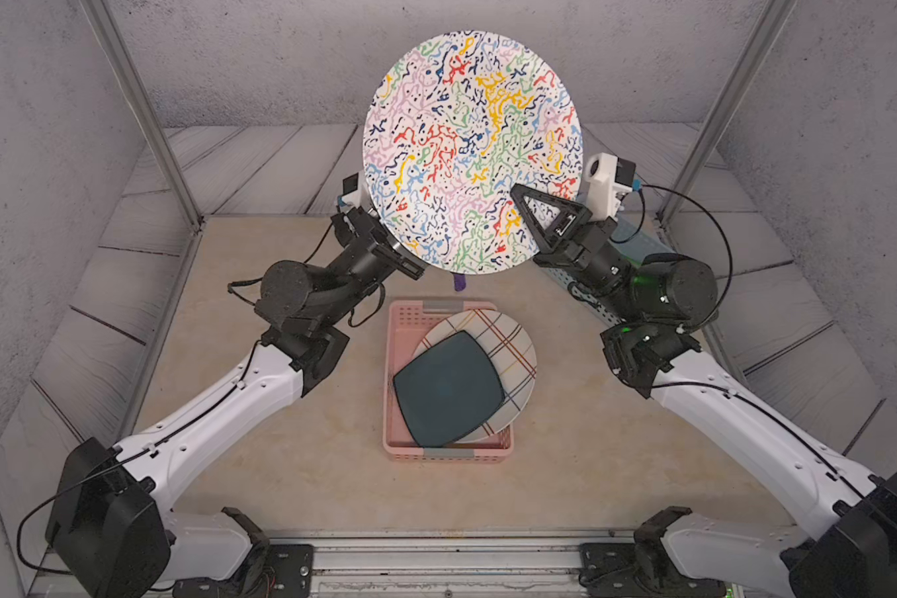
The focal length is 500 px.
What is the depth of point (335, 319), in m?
0.588
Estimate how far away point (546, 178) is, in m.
0.560
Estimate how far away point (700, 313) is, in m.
0.486
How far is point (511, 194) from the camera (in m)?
0.547
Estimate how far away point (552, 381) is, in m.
0.957
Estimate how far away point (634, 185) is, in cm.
56.1
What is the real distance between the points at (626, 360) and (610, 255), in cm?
11.7
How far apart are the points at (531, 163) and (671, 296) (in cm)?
19.6
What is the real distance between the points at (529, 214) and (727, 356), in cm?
76.7
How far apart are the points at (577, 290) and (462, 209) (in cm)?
16.7
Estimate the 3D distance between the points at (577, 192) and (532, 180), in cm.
5.5
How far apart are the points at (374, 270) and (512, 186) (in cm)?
17.7
